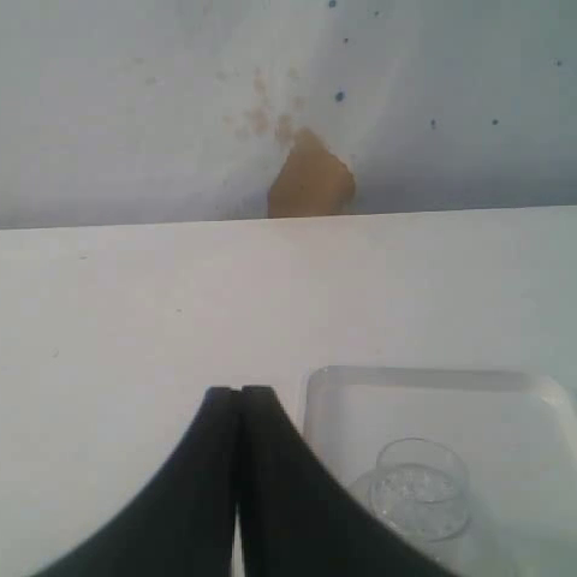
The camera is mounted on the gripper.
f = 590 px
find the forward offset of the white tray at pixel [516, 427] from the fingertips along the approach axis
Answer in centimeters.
21.6

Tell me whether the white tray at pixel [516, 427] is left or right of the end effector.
right

